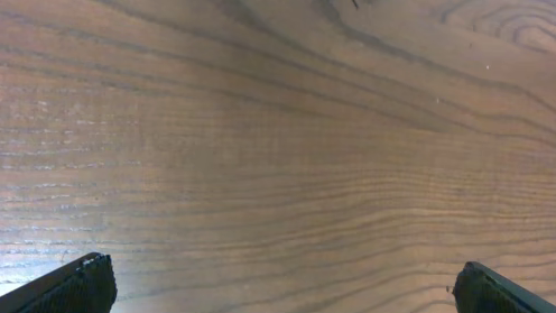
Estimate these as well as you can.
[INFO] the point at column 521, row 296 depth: 72 mm
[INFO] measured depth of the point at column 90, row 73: 236 mm
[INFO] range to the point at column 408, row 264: 310 mm
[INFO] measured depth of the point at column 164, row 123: 249 mm
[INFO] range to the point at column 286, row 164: 277 mm
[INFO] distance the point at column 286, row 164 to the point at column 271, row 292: 96 mm
